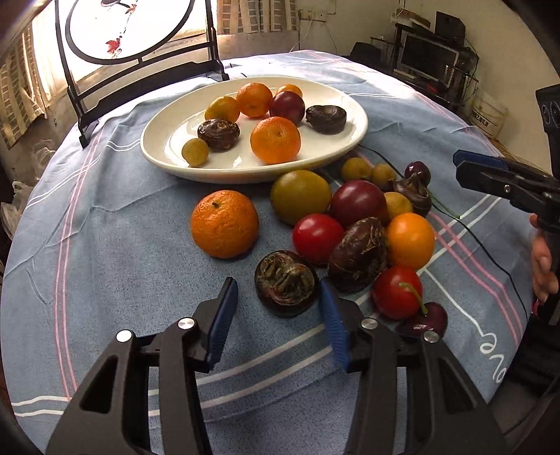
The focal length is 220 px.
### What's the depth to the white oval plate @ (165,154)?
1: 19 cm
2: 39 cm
1

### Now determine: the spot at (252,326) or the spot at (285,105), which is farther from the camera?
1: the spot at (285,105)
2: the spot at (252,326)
1

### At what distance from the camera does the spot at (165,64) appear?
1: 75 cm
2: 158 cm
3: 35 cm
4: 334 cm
1

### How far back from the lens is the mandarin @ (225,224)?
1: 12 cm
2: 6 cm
1

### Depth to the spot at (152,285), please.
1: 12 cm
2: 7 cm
1

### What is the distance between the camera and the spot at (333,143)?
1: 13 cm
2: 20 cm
2

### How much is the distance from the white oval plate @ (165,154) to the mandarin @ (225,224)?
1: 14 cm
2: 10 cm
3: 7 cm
1

